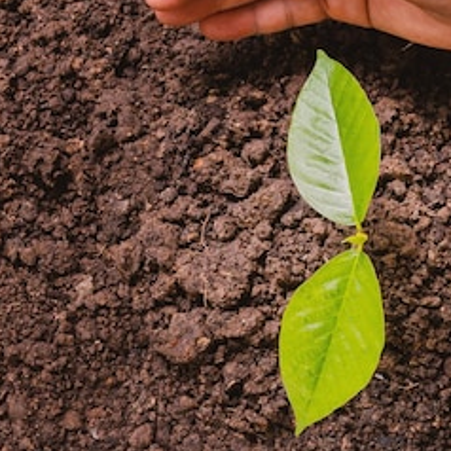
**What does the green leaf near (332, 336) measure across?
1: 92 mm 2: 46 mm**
2

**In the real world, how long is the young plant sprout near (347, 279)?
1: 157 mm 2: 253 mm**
1

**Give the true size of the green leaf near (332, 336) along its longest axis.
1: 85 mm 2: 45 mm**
1

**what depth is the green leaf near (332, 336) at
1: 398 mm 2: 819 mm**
2

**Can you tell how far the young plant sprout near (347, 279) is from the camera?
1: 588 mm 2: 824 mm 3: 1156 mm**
2

